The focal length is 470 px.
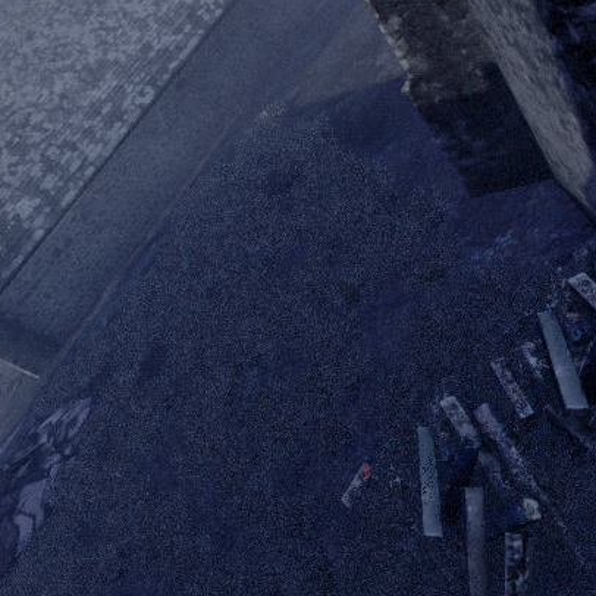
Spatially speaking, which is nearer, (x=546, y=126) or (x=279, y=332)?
(x=546, y=126)

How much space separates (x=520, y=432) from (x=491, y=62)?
4.44m

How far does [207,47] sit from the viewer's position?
20.5 metres

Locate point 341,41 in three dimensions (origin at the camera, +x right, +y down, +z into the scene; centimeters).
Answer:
(164, -922, 1728)

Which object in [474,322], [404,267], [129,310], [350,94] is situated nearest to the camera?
[474,322]

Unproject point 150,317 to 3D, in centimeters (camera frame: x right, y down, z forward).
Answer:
(-412, 60, 1377)

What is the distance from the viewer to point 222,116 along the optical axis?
21.2m

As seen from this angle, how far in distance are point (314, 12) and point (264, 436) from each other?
70.9ft

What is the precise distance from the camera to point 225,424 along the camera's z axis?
329 inches

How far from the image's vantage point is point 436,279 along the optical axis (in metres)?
7.19

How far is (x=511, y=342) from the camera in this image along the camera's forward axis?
17.6 feet

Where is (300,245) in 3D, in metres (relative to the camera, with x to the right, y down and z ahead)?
(0.09, -1.17, 10.84)

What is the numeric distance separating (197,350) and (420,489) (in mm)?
6432

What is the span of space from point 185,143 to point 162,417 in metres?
13.8

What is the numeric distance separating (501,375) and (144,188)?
59.5 ft

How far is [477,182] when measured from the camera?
7.39m

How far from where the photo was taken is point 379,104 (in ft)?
40.0

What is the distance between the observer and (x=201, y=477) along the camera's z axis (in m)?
8.11

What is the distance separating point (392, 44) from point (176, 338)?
8.23 meters

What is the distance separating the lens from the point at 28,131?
19777 millimetres

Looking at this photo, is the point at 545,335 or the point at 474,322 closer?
the point at 545,335

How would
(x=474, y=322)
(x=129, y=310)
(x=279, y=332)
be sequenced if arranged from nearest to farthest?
1. (x=474, y=322)
2. (x=279, y=332)
3. (x=129, y=310)

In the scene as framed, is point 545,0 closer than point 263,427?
Yes
